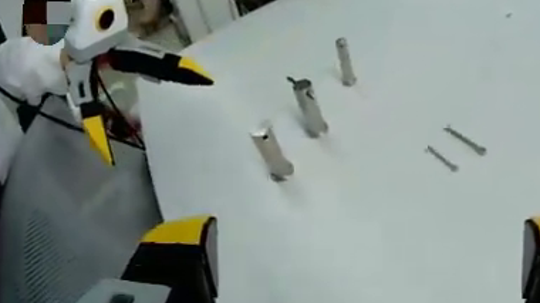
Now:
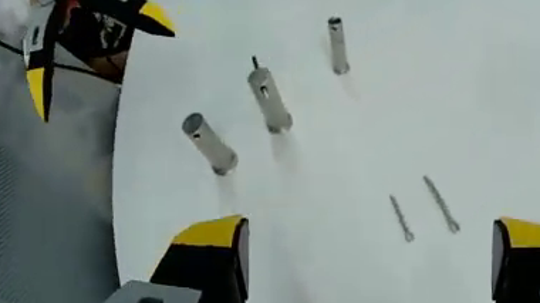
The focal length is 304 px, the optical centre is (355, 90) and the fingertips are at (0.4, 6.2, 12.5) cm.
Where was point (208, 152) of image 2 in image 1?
[268, 159]
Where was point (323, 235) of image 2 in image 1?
[387, 189]
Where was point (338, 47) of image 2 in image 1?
[346, 63]
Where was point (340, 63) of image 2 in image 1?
[348, 76]
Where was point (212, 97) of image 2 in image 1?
[251, 125]
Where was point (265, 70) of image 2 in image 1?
[305, 80]
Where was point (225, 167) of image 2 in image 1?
[284, 173]
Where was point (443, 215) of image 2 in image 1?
[470, 146]
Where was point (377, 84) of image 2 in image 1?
[382, 84]
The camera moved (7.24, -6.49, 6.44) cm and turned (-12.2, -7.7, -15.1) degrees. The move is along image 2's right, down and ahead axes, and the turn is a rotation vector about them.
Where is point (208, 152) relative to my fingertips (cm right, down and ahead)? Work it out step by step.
Match in image 1: (268, 159)
Lens distortion: too large to triangulate
Depth: about 21.6 cm
Right of the camera: about -11.6 cm
Down from the camera: about 4.9 cm
Offset = (right, down, depth) - fingertips = (-11.6, 4.9, 21.6) - (0.4, 6.2, 12.5) = (-12.0, -1.3, 9.1) cm
Would the fingertips close on that exact spot? no
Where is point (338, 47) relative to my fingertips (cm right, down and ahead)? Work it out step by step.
Match in image 1: (346, 63)
Lens distortion: small
Without the rotation = (346, 63) rotated by (12.2, 7.7, 15.1) degrees = (404, 0)
Parallax in x = 404 - 338 = 66 px
Pixels from centre = 404 - 355 = 49 px
Depth = (focal length * move right - pixels from centre * move ahead) / parallax = (304 * 7.24 - 49 * 6.44) / 66 = (2200.96 - 315.56) / 66 = 1885.4 / 66 = 28.6 cm
Right of the camera = (x - centre x) * depth / focal length = (338 - 355) * 28.6 / 304 = -1.6 cm
Down from the camera = (y - centre y) * depth / focal length = (47 - 90) * 28.6 / 304 = -4.0 cm
Offset = (right, down, depth) - fingertips = (-1.6, -4.0, 28.6) - (0.4, 6.2, 12.5) = (-2.0, -10.2, 16.1) cm
Would the fingertips close on that exact spot? no
